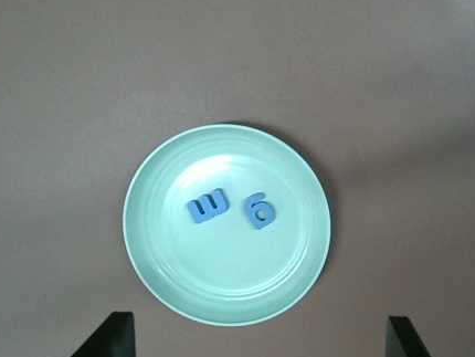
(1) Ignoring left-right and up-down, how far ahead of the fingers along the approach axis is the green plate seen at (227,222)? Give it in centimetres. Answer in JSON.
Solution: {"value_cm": 26}
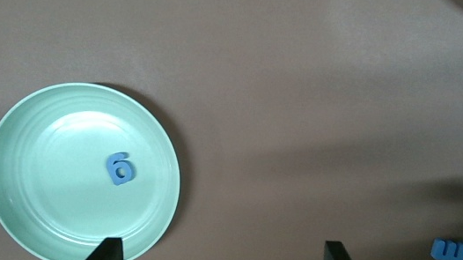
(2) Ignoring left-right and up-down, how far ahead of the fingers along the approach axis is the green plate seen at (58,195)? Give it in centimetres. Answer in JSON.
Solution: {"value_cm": 20}
